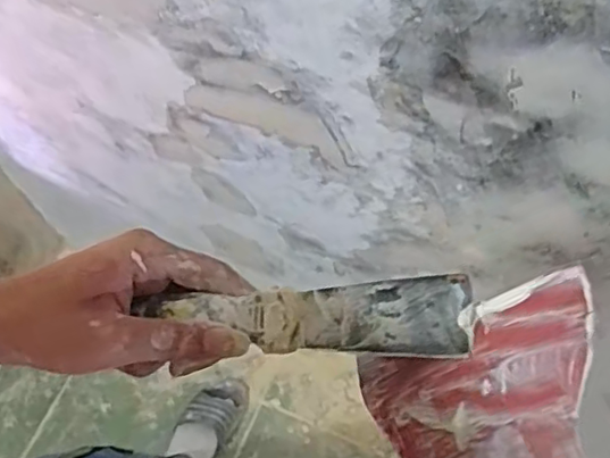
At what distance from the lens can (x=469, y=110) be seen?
608 millimetres

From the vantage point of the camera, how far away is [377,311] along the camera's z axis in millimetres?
321

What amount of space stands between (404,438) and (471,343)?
0.055 meters

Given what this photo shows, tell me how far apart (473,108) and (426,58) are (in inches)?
2.62

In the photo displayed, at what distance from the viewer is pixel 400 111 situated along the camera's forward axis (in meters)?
0.654

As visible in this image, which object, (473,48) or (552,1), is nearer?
(552,1)

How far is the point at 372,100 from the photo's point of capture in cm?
65.6

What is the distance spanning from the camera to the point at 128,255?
0.344m

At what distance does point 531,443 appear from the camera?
269 mm

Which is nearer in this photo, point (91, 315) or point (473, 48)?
point (91, 315)

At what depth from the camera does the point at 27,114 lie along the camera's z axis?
1.036 metres

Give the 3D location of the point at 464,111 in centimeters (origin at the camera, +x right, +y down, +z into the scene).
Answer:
(14.1, -10.4, 61.3)

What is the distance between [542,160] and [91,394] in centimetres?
118.0

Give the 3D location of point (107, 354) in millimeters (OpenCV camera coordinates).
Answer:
(-93, 59, 324)

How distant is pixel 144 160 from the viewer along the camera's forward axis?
1.021m

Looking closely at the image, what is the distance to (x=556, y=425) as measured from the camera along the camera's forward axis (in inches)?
10.32

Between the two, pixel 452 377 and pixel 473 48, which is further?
pixel 473 48

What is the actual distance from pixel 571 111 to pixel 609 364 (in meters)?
0.494

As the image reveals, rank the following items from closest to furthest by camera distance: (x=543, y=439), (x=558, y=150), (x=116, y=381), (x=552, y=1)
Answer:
(x=543, y=439) < (x=552, y=1) < (x=558, y=150) < (x=116, y=381)

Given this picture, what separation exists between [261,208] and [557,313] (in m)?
0.743

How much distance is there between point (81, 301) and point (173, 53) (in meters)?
0.450

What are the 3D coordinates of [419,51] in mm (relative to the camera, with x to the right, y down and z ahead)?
(94, -146, 568)

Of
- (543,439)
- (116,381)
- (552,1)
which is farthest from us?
(116,381)
